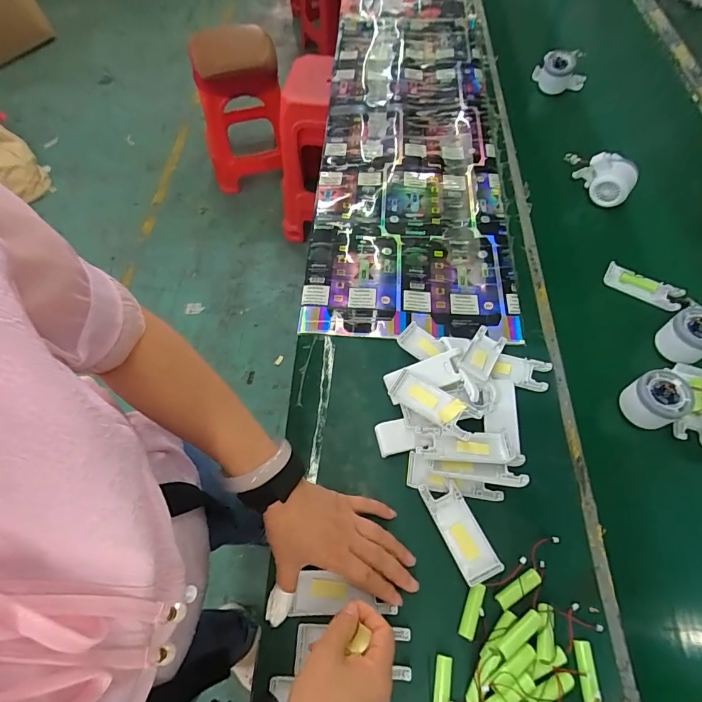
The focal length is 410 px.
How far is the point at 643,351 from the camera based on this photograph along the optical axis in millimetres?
563

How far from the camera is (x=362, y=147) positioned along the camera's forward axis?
0.80 metres

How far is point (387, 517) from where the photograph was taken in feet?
1.47

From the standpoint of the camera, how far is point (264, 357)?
143.6 centimetres

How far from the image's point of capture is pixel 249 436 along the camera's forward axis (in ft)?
1.27

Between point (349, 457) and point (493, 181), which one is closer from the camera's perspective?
point (349, 457)

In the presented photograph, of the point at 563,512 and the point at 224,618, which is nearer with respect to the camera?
the point at 563,512

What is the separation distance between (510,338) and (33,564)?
52.9cm

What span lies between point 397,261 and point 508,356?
22.1cm

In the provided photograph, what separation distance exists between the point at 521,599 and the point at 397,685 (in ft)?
0.47

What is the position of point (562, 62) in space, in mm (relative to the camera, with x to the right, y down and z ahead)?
(420, -572, 809)

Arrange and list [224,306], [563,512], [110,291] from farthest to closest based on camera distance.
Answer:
[224,306] > [563,512] > [110,291]

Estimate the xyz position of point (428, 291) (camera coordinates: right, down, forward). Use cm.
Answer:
(11.5, -8.7, 60.8)

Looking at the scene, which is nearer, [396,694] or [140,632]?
[140,632]

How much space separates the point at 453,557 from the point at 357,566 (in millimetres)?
106

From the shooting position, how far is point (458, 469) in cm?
45.5

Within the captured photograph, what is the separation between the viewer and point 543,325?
22.43 inches

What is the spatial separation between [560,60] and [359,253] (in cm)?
60.2

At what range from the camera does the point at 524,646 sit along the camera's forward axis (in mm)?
374

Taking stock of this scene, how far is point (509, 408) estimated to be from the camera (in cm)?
48.9

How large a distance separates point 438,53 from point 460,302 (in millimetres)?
711

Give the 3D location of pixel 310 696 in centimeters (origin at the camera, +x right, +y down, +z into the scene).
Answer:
(-2.9, 25.4, 30.6)

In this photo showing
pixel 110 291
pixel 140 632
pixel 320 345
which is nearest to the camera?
pixel 140 632
